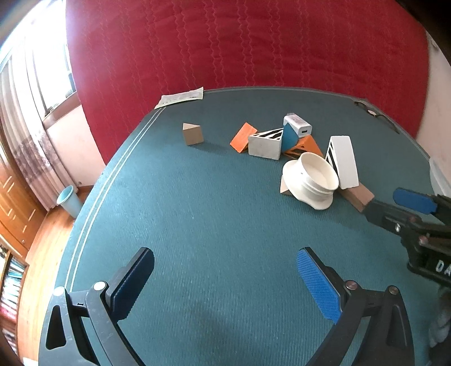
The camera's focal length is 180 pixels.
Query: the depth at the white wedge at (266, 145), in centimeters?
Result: Roughly 21.9 centimeters.
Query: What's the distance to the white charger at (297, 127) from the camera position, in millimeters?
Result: Depth: 229 millimeters.
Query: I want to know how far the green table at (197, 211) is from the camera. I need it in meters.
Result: The camera is 0.186 meters from the green table at (197, 211).
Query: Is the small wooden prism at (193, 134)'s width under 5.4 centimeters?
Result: yes
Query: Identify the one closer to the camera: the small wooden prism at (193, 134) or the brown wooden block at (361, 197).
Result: The brown wooden block is closer to the camera.
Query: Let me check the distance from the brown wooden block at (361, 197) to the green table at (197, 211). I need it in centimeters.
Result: I'd say 18.5 centimeters.
